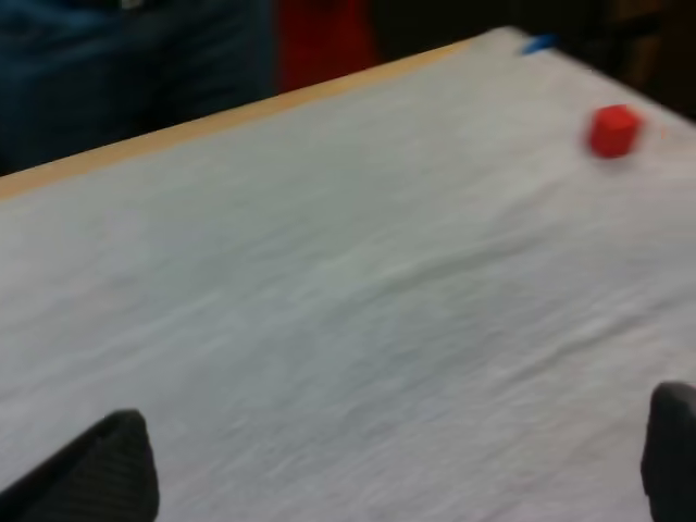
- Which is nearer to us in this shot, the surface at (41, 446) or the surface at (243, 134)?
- The surface at (41, 446)
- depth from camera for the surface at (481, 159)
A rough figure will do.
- 729 millimetres
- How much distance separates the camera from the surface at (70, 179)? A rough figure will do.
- 703 millimetres
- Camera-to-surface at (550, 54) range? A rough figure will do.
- 933 millimetres
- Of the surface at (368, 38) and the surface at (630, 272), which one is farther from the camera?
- The surface at (368, 38)
